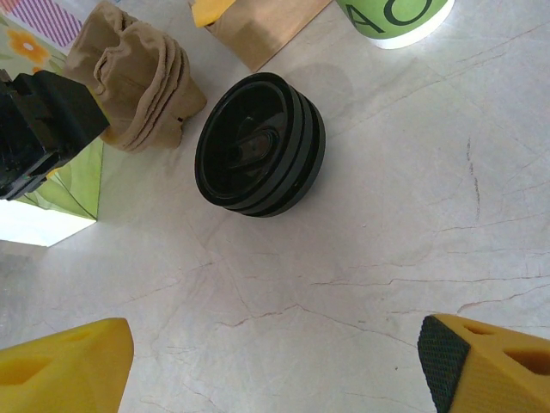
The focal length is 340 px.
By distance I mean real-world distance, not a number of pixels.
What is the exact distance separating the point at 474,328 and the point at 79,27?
740 millimetres

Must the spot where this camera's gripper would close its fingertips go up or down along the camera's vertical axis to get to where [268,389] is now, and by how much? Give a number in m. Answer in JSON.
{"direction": "down", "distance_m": 0.078}

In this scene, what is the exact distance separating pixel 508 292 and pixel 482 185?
0.054 meters

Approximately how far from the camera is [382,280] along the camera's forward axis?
0.188m

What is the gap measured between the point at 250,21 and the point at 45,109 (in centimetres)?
15.8

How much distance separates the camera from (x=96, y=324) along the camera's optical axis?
0.084m

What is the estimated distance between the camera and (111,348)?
0.083 m

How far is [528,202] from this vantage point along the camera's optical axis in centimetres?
15.9

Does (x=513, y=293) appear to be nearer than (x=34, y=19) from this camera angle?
Yes

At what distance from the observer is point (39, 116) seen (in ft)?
0.699

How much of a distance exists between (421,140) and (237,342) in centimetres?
17.5

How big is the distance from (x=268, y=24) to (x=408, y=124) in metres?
0.139

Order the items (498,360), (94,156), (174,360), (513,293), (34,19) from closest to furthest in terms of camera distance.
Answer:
(498,360)
(513,293)
(174,360)
(94,156)
(34,19)

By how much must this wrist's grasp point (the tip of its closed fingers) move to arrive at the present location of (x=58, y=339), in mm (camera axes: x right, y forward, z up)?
(-50, -16, 5)

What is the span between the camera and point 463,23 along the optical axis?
0.659 feet

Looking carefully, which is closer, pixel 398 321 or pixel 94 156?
pixel 398 321

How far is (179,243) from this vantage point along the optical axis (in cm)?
29.1

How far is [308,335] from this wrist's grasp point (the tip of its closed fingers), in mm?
121

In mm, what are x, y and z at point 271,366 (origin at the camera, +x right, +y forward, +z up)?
(0, 212, -100)

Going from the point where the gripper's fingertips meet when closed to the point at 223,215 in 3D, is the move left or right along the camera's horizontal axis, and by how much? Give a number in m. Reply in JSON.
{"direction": "left", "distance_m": 0.040}

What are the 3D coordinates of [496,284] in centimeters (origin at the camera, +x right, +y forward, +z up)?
(10.7, 15.8, -3.6)

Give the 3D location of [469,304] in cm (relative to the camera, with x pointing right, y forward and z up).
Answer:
(9.6, 16.2, -4.7)

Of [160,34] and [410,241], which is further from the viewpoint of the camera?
[160,34]

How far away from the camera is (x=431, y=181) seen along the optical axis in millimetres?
187

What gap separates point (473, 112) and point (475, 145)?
0.067 ft

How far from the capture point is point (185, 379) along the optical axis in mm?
247

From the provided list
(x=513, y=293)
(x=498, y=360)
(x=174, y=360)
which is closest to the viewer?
(x=498, y=360)
